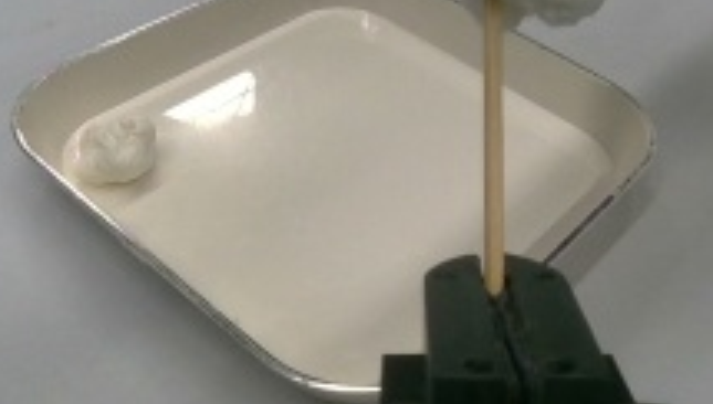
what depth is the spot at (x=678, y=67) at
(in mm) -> 280 mm
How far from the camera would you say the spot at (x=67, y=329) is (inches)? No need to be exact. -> 7 in
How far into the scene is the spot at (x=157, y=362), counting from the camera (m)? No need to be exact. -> 0.18 m
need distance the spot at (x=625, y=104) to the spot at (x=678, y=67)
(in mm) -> 66 mm
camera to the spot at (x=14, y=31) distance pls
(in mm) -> 271 mm
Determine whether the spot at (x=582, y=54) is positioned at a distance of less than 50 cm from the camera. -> Yes
